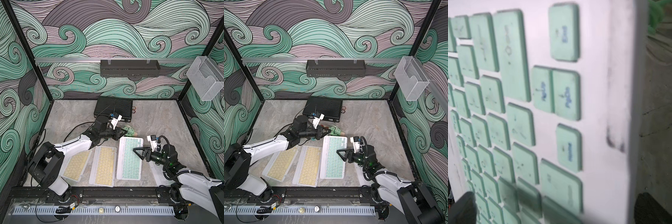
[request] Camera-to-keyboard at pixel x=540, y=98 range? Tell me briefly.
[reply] About 7 centimeters.
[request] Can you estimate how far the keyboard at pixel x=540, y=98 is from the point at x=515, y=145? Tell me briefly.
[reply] I'd say 3 centimeters.
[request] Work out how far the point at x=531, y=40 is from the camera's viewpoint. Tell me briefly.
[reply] It's about 6 centimeters away.
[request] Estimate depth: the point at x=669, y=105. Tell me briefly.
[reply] About 17 centimeters.
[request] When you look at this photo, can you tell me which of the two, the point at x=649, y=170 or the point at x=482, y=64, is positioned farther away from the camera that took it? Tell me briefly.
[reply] I think the point at x=649, y=170.
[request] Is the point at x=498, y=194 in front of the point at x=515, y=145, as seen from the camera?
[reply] nope
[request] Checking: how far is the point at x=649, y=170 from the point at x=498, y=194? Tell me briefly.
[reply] They're about 12 centimeters apart.
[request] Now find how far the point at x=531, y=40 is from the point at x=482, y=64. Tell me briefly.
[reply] About 3 centimeters, straight-line.
